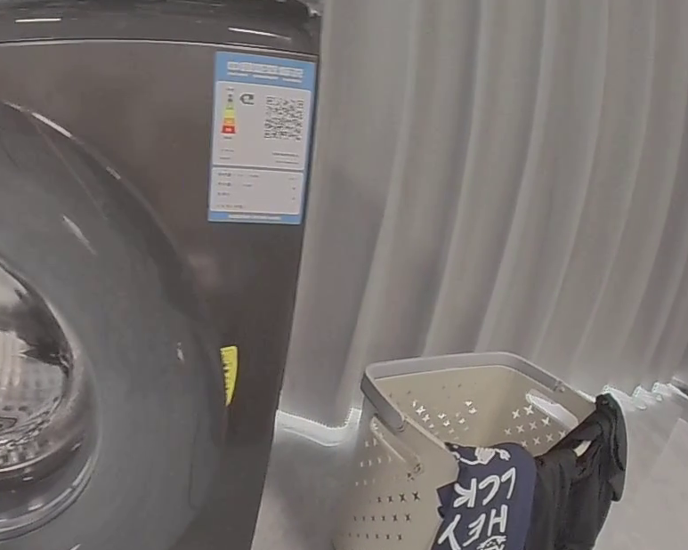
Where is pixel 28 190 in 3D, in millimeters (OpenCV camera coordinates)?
(-176, -56, 227)

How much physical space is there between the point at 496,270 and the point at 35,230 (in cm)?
112.7

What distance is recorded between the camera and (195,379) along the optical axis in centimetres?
29.5

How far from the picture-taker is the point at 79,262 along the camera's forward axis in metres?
0.255

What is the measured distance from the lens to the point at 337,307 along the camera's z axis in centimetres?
106.8

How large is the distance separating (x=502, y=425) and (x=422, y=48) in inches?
28.86

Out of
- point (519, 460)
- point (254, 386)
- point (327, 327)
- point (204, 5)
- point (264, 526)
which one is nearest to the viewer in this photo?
point (204, 5)

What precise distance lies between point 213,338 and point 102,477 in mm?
146

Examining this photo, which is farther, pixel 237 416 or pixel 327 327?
pixel 327 327

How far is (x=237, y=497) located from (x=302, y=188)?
0.278 metres

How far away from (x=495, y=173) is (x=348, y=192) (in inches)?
15.84

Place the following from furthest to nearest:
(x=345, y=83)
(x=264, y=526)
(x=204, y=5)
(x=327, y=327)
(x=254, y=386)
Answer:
(x=327, y=327) > (x=345, y=83) > (x=264, y=526) > (x=254, y=386) > (x=204, y=5)

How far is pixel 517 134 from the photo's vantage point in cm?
114.2

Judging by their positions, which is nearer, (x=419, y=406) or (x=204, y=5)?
(x=204, y=5)

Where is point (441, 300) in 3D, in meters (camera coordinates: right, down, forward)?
(0.227, 0.055, 1.139)

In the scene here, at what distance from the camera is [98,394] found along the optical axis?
0.289 meters

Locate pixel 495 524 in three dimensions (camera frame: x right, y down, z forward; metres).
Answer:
(0.203, 0.288, 0.539)

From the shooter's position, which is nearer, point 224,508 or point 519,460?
point 224,508

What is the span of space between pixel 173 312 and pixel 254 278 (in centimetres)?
7.1

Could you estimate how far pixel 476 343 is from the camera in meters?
1.257

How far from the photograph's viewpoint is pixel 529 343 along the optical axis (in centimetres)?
134.8

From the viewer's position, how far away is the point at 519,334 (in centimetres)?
135.4

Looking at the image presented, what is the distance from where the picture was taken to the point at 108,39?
247 mm
